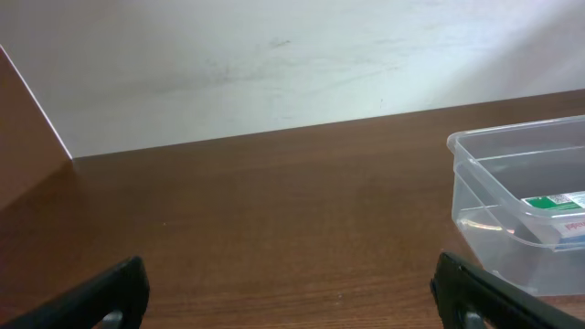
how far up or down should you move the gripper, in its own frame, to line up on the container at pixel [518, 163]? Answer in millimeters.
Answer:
down by 60 millimeters
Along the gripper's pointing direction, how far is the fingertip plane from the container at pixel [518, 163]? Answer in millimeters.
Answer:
roughly 205 millimeters
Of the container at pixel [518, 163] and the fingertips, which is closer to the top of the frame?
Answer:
the container at pixel [518, 163]
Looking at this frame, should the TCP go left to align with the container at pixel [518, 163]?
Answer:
no
